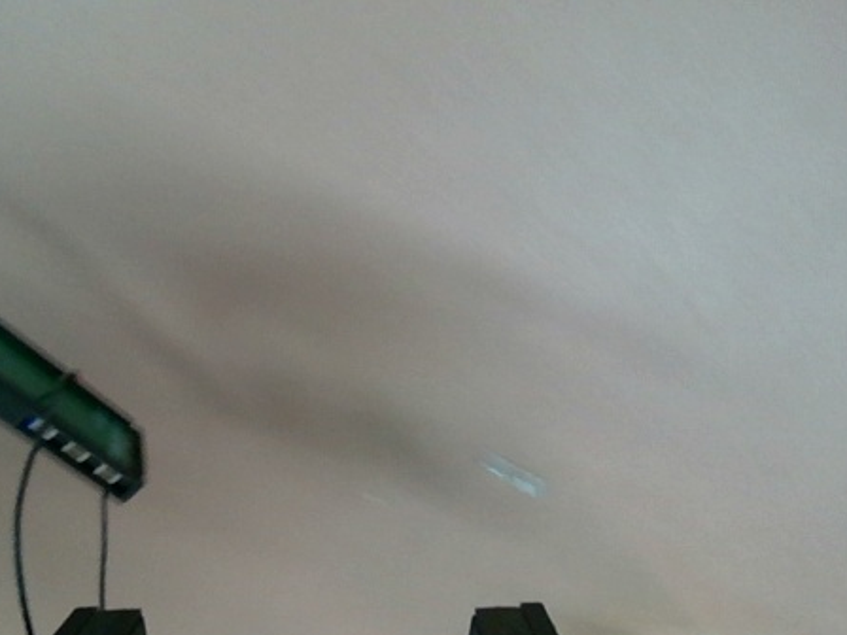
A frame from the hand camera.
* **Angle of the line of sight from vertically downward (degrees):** 9
